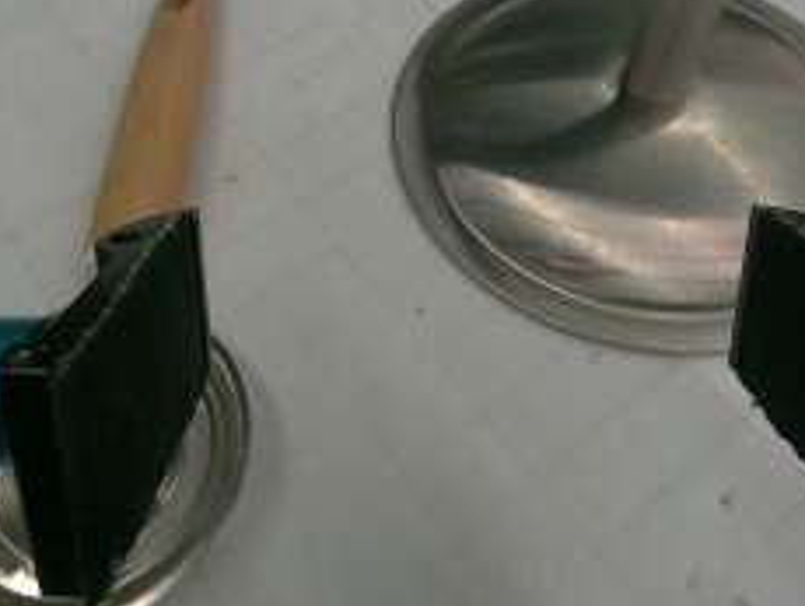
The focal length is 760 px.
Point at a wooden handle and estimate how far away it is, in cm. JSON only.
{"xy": [141, 190], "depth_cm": 19.7}
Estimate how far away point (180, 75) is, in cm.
22.3
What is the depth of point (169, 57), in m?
0.23
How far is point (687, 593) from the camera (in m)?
0.16
